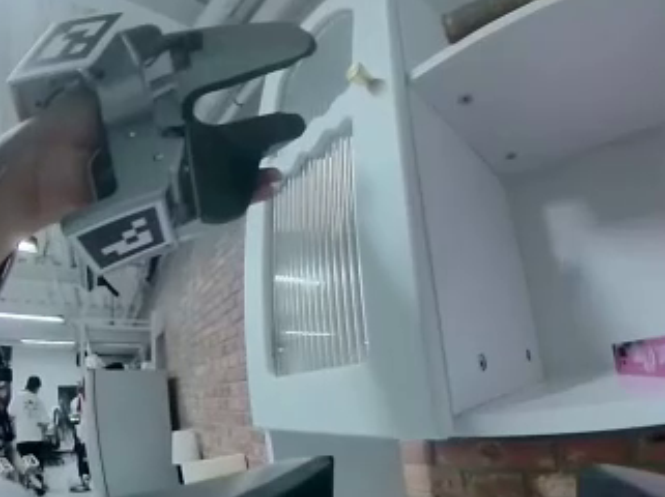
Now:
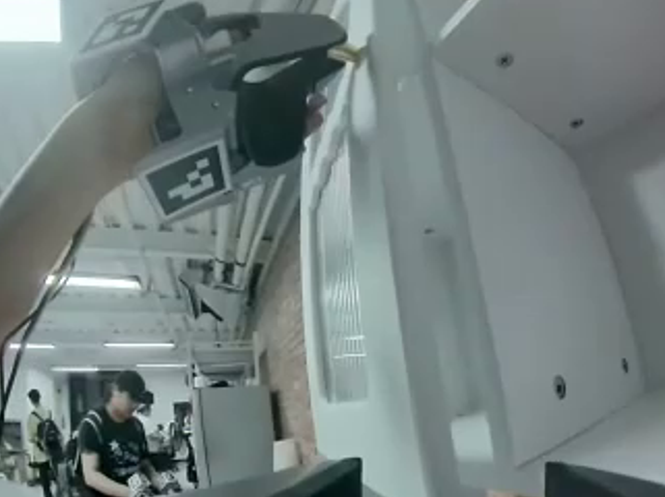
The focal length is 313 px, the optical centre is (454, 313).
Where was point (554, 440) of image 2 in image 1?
[474, 401]
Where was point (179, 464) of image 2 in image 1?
[65, 456]
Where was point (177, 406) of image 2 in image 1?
[62, 390]
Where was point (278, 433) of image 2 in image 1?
[175, 423]
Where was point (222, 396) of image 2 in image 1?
[117, 380]
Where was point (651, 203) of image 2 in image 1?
[560, 230]
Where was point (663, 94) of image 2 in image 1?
[585, 143]
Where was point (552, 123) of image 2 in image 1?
[492, 153]
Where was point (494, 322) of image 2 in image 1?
[441, 308]
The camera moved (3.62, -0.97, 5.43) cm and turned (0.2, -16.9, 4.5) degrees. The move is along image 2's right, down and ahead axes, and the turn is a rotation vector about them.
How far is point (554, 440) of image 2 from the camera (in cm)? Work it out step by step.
Same point in image 1: (474, 401)
Lens distortion: too large to triangulate
Depth by eye ≈ 17.5 cm
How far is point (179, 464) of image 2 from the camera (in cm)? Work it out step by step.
Same point in image 1: (65, 456)
Lens distortion: too large to triangulate
Depth by eye ≈ 344.7 cm
